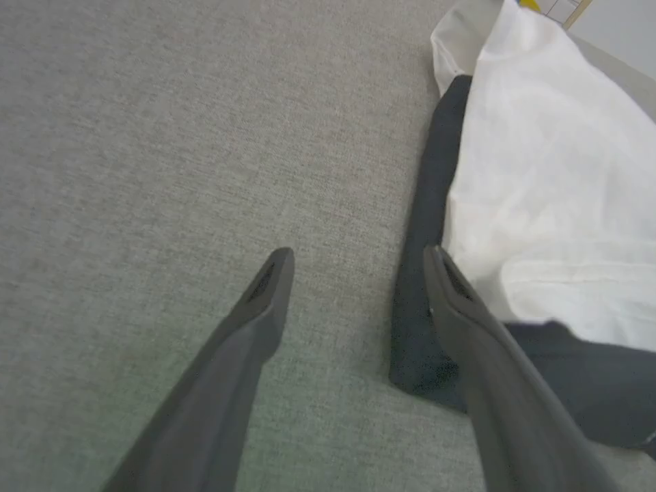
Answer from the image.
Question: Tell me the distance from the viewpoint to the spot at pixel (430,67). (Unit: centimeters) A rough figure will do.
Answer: 20

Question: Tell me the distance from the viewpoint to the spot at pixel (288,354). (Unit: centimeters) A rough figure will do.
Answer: 12

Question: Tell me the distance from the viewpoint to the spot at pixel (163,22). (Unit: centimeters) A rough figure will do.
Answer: 16

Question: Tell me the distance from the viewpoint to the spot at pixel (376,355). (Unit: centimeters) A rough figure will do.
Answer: 13

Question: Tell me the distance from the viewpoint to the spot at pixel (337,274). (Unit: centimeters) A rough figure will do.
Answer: 13

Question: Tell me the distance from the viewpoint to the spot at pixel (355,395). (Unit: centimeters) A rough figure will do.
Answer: 12

